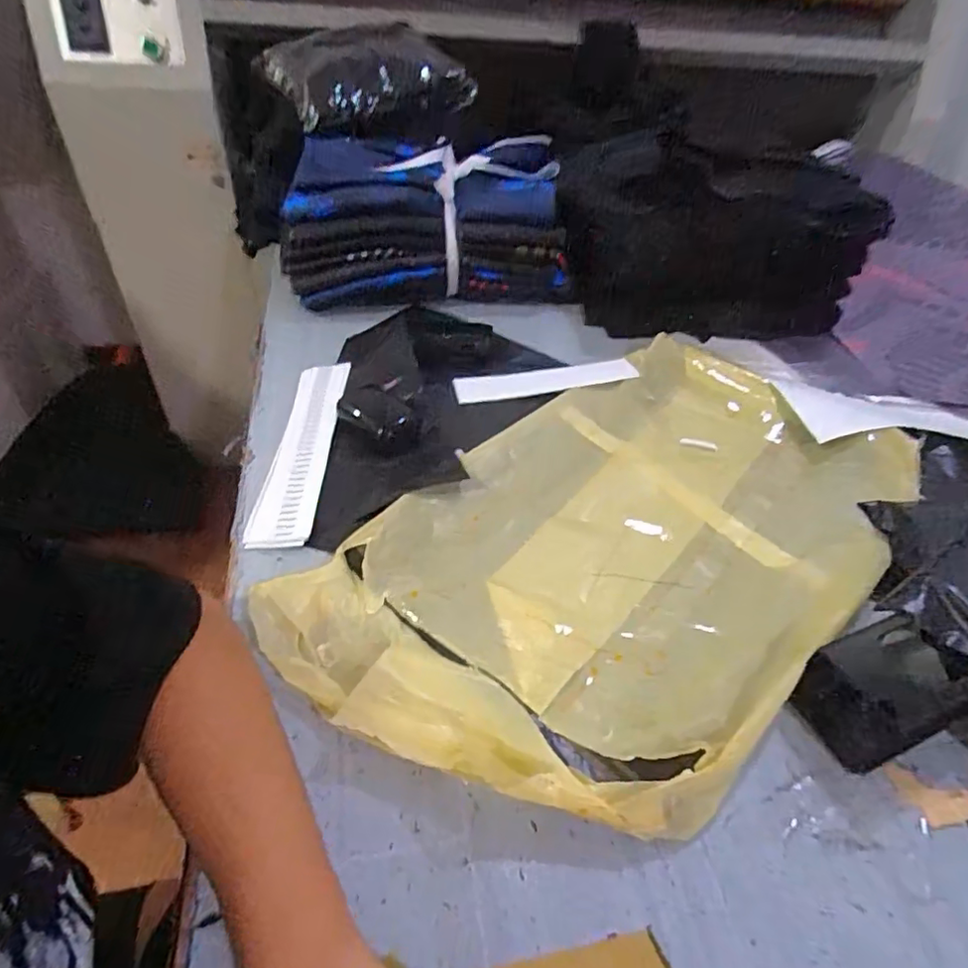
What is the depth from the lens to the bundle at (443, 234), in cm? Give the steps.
Opposite edges: (279, 235), (565, 232)
True size parallel to the image plane: about 35.6 cm
Apparent size = sqrt((565 - 279)^2 + (235 - 232)^2) = 286 px
Focal length: about 590 px
Distance from the camera = focal length * true size / apparent size = 590 * 35.6 / 286 = 73.4 cm
